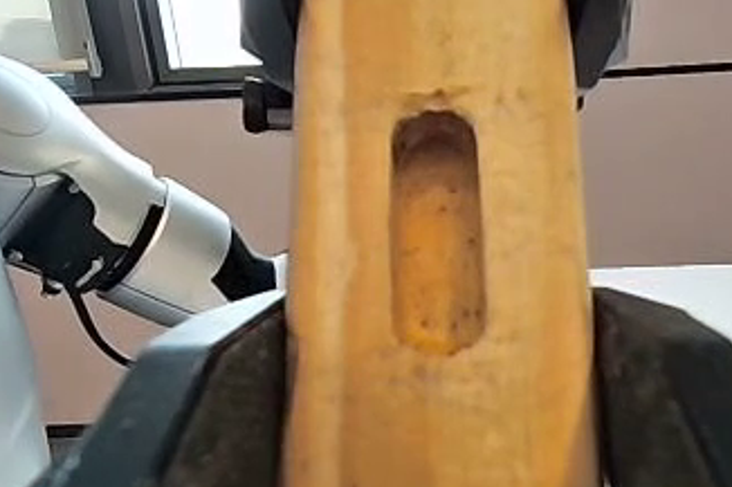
Along its longest axis, how long is the oblong mortise? -> 3.4 centimeters
What's the oblong mortise's width? -> 1.2 centimeters
